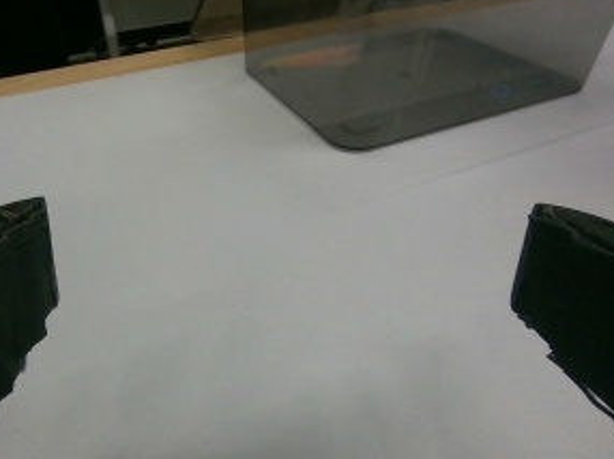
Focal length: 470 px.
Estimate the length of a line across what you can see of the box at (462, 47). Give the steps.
Actual span ≈ 25.3 cm
Endpoints: (247, 47), (600, 47)
Span in pixels = 600 - 247 = 353 px
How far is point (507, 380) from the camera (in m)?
0.17
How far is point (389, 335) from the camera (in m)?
0.19
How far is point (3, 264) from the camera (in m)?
0.07
